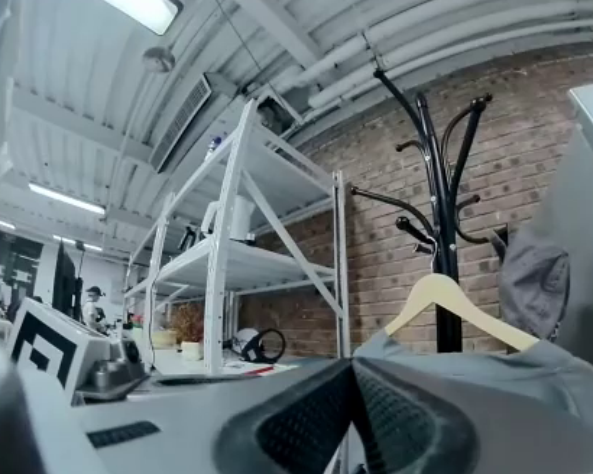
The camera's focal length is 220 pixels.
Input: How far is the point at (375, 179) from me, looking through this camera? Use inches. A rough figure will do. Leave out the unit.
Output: 44
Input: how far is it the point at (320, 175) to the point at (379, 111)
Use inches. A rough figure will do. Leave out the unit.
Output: 26
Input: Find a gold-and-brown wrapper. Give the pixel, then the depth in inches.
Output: not in frame
